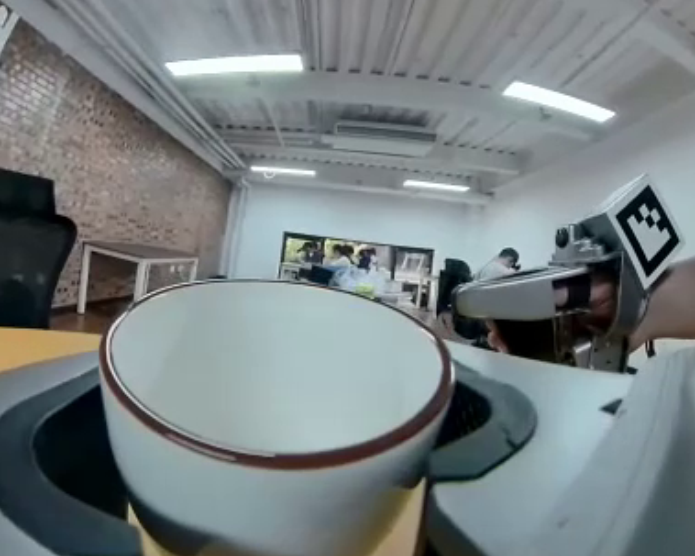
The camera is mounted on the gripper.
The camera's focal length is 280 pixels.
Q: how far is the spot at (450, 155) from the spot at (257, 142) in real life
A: ~329 cm
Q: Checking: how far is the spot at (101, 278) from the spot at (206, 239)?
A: ~281 cm
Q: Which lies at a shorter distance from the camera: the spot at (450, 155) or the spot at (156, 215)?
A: The spot at (156, 215)
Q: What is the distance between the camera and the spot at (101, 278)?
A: ~234 cm
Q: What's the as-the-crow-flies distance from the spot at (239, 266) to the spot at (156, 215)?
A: ~249 cm
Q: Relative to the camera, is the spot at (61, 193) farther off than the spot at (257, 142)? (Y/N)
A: N
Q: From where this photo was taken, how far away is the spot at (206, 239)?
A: ~503 cm
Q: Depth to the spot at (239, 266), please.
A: ~557 cm
